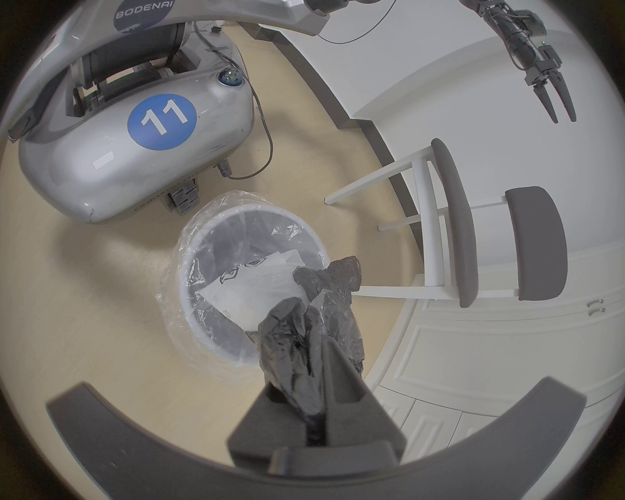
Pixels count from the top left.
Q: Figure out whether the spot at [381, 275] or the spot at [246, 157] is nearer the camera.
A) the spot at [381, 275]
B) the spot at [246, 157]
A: B
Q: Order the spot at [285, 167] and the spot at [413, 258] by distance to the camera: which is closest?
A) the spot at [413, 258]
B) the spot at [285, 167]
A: B
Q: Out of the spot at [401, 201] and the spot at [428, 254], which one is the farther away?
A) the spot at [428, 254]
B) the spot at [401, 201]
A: B
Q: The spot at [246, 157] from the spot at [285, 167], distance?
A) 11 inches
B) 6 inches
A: B
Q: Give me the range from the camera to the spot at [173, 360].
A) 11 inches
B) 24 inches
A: A
